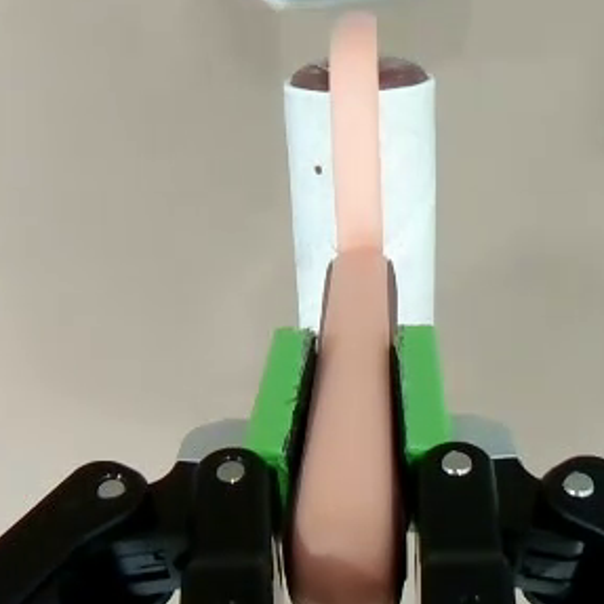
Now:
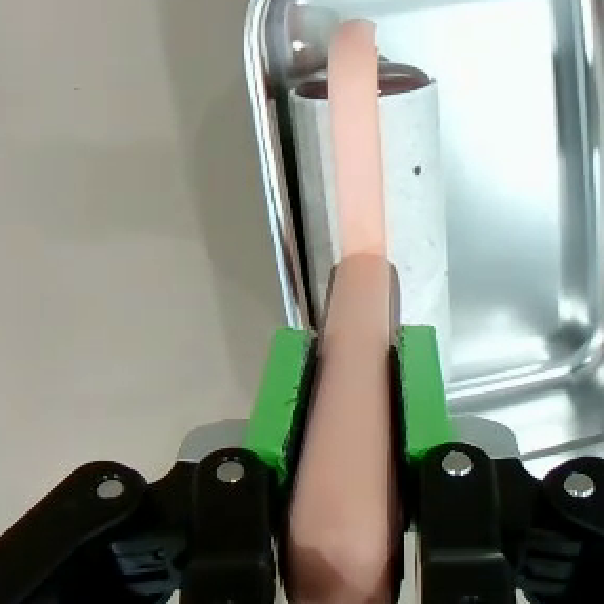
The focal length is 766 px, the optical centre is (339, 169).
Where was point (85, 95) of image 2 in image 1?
out of view
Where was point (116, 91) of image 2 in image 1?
out of view
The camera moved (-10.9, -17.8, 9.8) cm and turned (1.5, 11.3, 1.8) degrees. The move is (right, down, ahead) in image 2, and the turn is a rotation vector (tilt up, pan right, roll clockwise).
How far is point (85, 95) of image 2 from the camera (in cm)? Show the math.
In image 1: out of view, so can't triangulate
Depth ≈ 24.3 cm
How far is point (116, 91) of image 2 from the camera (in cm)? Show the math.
In image 1: out of view, so can't triangulate
Depth ≈ 24.3 cm
